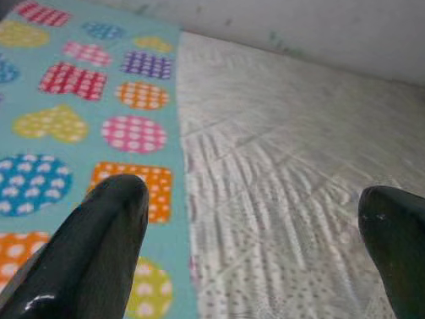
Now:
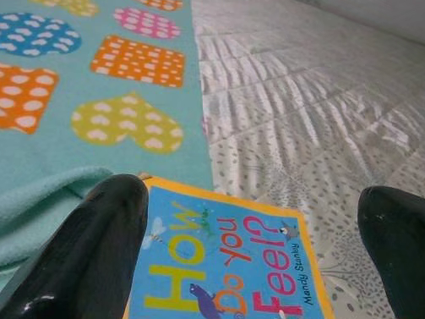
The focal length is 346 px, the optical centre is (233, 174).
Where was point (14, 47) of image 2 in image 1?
[9, 206]
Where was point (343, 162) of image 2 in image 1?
[328, 284]
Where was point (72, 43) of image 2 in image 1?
[63, 185]
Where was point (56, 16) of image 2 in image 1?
[46, 150]
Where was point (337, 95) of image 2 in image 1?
[322, 186]
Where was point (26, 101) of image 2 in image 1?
hidden
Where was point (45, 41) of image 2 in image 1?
[37, 190]
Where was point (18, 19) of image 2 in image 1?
[11, 164]
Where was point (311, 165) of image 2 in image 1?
[296, 297]
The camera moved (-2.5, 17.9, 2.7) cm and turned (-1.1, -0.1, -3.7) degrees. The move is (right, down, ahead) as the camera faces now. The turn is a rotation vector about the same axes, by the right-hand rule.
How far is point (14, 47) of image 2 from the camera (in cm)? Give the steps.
Same point in image 1: (9, 206)
Lens distortion: small
Without the rotation = (9, 206) rotated by (1.1, 0.1, 3.7) degrees = (9, 185)
Disparity in y = 185 - 47 = 138 px
Pixels from centre = 185 - 174 = 11 px
Depth = (focal length * move down - pixels from centre * move ahead) / disparity = (346 * 17.9 - 11 * 2.7) / 138 = (6193.4 - 29.7) / 138 = 6163.7 / 138 = 44.7 cm
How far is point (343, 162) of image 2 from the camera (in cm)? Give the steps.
Same point in image 1: (328, 284)
Lens distortion: small
Without the rotation = (328, 284) rotated by (1.1, 0.1, 3.7) degrees = (321, 283)
Disparity in y = 283 - 162 = 121 px
Pixels from centre = 283 - 174 = 109 px
Depth = (focal length * move down - pixels from centre * move ahead) / disparity = (346 * 17.9 - 109 * 2.7) / 121 = (6193.4 - 294.3) / 121 = 5899.1 / 121 = 48.8 cm
